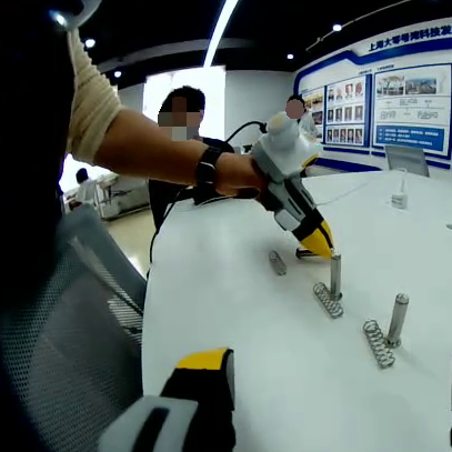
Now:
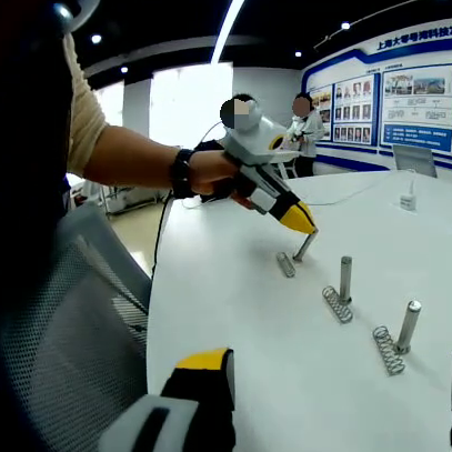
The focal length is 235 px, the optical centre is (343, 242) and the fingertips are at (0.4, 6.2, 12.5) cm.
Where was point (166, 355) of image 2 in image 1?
[162, 357]
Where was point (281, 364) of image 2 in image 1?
[274, 359]
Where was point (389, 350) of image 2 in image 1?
[379, 343]
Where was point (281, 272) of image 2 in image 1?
[273, 270]
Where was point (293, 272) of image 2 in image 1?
[285, 270]
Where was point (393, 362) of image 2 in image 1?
[384, 355]
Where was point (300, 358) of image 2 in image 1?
[292, 353]
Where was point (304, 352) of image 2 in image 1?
[296, 347]
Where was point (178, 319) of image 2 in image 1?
[173, 318]
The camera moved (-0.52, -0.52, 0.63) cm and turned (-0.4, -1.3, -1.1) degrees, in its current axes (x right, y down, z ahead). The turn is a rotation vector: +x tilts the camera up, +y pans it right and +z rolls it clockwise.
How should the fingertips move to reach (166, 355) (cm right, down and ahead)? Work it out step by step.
Same point in image 1: (162, 357)
Lens distortion: too large to triangulate
Estimated depth: about 16.3 cm
Right of the camera: about -17.8 cm
Down from the camera: about 11.3 cm
Offset = (right, down, depth) - fingertips = (-17.8, 11.3, 16.3) - (0.4, 6.2, 12.5) = (-18.2, 5.1, 3.8) cm
Would closing now pinch that exact spot? no
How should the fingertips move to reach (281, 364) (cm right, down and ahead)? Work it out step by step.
Same point in image 1: (274, 359)
Lens distortion: too large to triangulate
Estimated depth: about 18.3 cm
Right of the camera: about -5.5 cm
Down from the camera: about 10.8 cm
Offset = (right, down, depth) - fingertips = (-5.5, 10.8, 18.3) - (0.4, 6.2, 12.5) = (-5.9, 4.6, 5.8) cm
Would closing now pinch that exact spot? no
